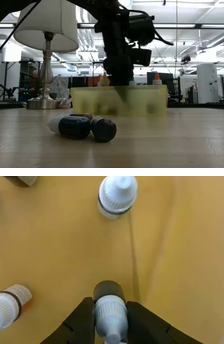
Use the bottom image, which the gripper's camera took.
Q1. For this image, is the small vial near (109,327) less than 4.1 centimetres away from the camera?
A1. No

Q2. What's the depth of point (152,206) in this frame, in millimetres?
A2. 132 millimetres

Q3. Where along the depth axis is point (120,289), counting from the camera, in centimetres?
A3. 12.0 centimetres

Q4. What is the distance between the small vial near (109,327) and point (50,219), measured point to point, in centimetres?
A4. 7.9 centimetres

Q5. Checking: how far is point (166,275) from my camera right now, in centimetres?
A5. 13.6 centimetres

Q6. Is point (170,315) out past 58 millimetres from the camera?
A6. Yes

